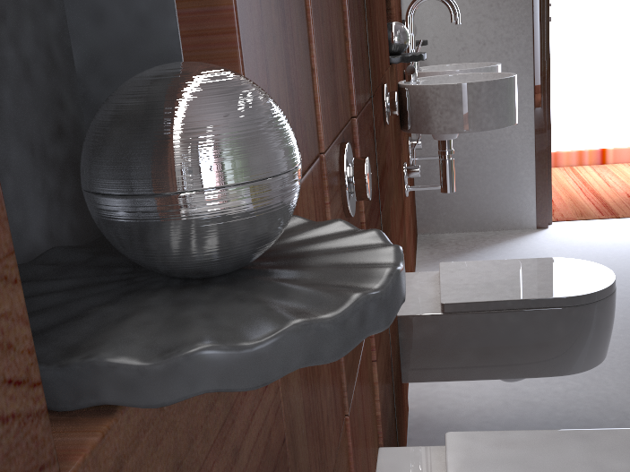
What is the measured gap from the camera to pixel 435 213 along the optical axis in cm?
149

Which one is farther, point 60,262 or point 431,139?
point 431,139

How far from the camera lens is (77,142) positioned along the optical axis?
1.81 ft

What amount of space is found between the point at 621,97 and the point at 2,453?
135cm

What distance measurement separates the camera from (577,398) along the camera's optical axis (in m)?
1.55

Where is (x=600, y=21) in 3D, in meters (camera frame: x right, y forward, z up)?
(0.50, 1.36, 0.37)

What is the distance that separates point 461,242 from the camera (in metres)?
1.50

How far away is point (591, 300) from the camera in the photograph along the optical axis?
1492 mm

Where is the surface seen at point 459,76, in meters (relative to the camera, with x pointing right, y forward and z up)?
(0.26, 1.42, 0.29)

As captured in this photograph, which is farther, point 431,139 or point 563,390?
point 563,390

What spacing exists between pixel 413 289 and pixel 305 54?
0.82m

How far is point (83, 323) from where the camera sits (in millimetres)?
339

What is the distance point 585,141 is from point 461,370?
0.51 m

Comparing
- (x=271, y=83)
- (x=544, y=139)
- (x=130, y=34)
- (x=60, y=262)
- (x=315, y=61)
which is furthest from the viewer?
(x=544, y=139)

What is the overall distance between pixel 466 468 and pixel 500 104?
647mm

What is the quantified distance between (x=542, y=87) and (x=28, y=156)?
1.10 metres

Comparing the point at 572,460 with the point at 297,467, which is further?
the point at 572,460

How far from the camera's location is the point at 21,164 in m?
0.48

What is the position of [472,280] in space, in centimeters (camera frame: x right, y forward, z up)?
(30, 152, -9)

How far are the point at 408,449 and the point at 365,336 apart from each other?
1.01 metres

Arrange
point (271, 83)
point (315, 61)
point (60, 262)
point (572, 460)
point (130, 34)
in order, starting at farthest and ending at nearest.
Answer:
point (572, 460), point (315, 61), point (271, 83), point (130, 34), point (60, 262)

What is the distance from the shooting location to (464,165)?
146 centimetres

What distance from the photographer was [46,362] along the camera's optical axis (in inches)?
12.1
